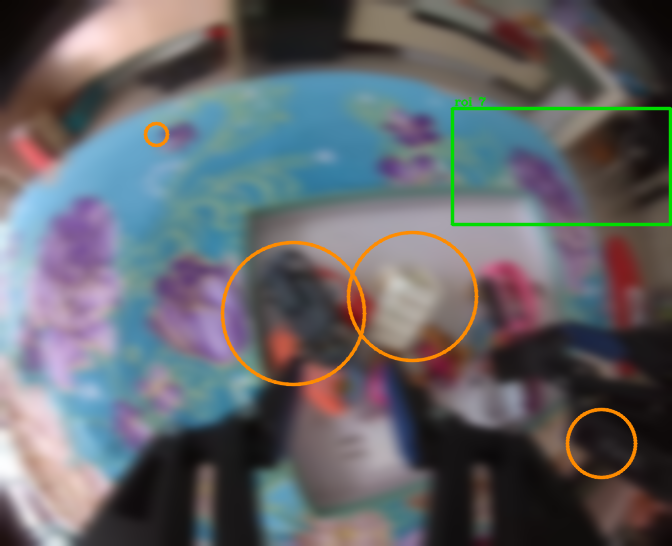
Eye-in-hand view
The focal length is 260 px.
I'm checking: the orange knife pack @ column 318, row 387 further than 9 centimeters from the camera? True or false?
True.
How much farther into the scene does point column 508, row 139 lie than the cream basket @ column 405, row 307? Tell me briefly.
10.3 centimeters.
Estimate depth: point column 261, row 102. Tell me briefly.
Roughly 20.6 centimeters.
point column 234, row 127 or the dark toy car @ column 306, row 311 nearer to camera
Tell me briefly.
Should be the dark toy car @ column 306, row 311.
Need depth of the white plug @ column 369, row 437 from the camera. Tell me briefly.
Maybe 15.1 centimeters.
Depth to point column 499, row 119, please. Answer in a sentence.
The camera is 25.9 centimeters from point column 499, row 119.
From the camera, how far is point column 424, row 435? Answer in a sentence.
It's roughly 6.6 centimeters from the lens.
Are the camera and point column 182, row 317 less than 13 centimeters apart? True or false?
False.
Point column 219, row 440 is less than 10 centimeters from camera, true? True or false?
True.
